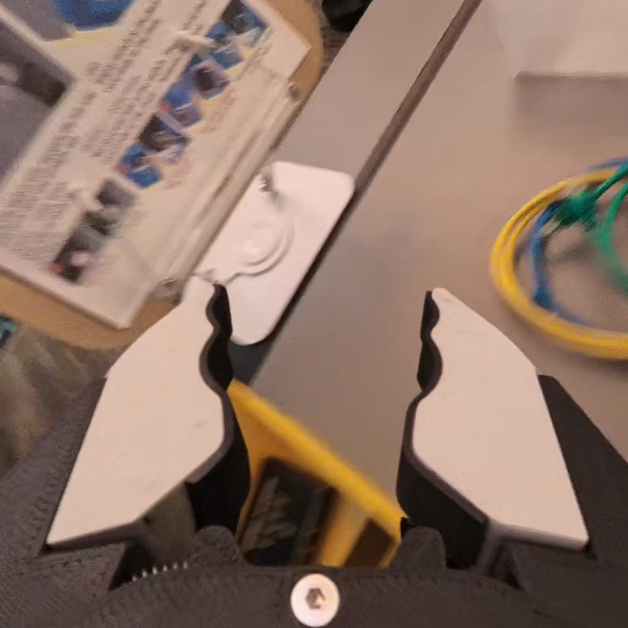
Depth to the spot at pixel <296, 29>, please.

34.5 cm or so.

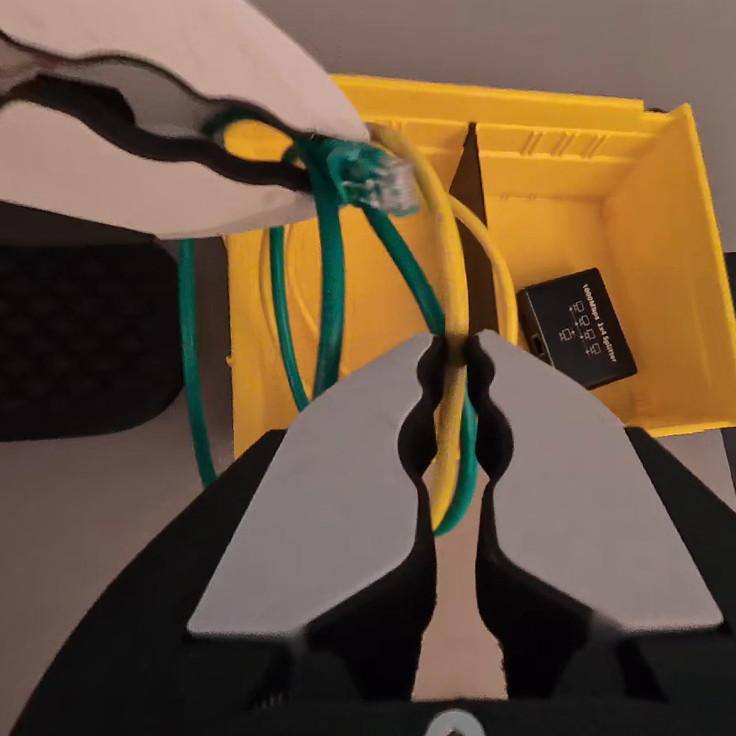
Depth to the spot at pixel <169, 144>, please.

15.5 cm or so.

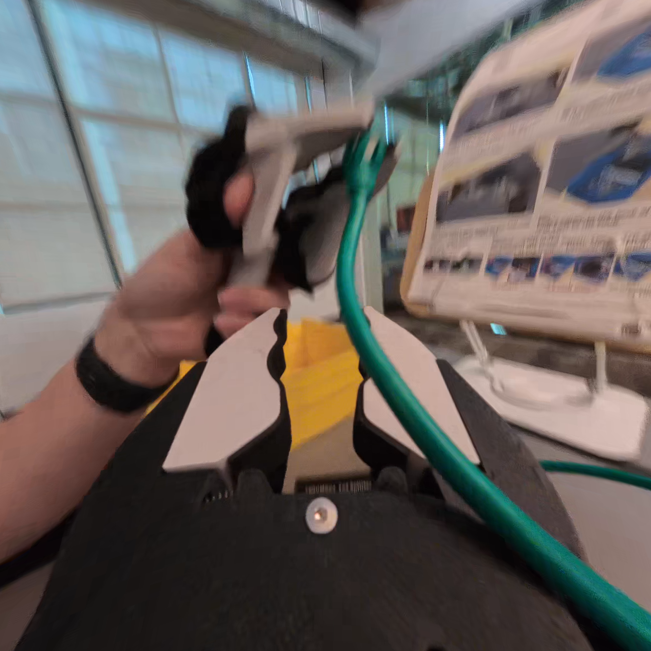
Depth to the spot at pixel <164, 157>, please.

242.5 cm or so.

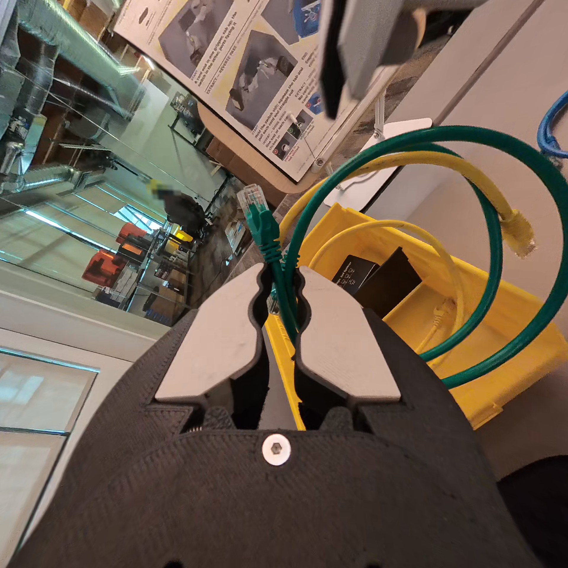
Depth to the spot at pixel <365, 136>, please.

205.9 cm or so.

